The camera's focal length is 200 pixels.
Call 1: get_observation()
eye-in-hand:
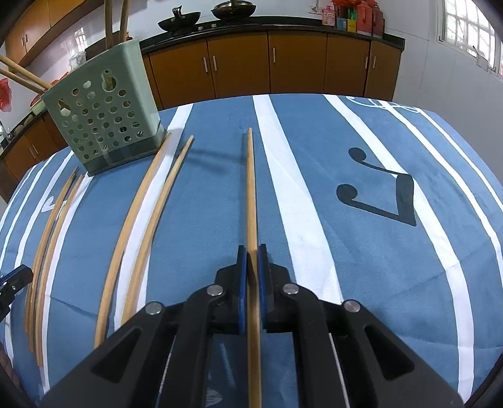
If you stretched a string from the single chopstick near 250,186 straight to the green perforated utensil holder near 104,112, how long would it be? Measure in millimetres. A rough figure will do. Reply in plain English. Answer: The direct distance between the single chopstick near 250,186 and the green perforated utensil holder near 104,112 works out to 183 mm.
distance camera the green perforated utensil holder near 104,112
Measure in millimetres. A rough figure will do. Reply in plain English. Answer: Relative to the camera, the green perforated utensil holder near 104,112 sits at a depth of 157 mm.
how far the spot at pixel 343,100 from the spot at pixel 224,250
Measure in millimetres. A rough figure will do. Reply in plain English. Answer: The spot at pixel 343,100 and the spot at pixel 224,250 sit about 332 mm from each other.
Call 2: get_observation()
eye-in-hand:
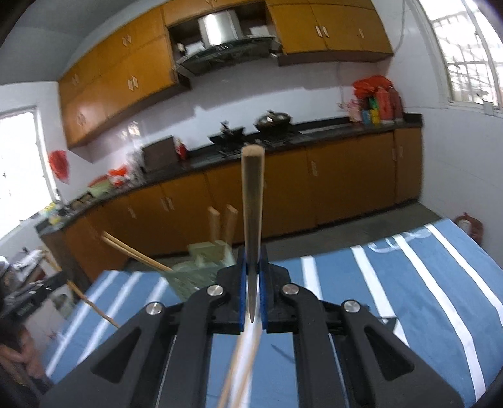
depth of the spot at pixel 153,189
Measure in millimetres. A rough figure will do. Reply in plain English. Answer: The camera sees the spot at pixel 153,189 at a depth of 1460 mm.
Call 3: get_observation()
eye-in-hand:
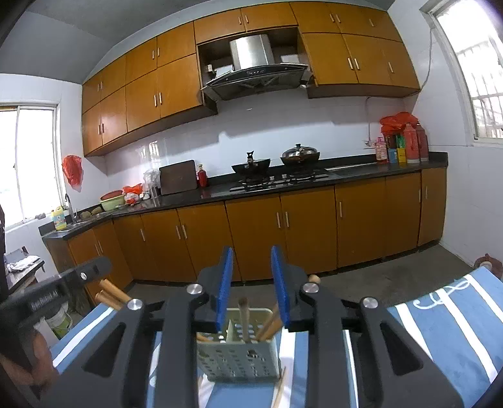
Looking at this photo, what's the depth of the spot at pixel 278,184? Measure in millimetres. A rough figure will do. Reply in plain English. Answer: In camera coordinates, the spot at pixel 278,184 has a depth of 1334 mm.
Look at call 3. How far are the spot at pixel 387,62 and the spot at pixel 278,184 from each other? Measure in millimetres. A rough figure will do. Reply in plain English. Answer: The distance of the spot at pixel 387,62 from the spot at pixel 278,184 is about 1542 mm.
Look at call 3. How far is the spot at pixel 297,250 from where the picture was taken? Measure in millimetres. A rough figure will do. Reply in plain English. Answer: The distance from the camera to the spot at pixel 297,250 comes out to 1382 mm.
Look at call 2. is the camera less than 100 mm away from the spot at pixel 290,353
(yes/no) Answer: No.
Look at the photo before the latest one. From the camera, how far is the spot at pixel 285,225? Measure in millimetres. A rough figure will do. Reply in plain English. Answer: The estimated depth of the spot at pixel 285,225 from the camera is 1574 mm.
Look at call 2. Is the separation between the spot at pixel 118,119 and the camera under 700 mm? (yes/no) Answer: No.
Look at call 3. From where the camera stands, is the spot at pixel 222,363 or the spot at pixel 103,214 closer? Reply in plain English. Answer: Comparing the spot at pixel 222,363 with the spot at pixel 103,214, the nearer to the camera is the spot at pixel 222,363.
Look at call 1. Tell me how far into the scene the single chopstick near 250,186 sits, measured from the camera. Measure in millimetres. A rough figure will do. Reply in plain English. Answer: The depth of the single chopstick near 250,186 is 167 mm.
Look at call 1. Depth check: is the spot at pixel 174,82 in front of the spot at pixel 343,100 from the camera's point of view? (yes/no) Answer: No.
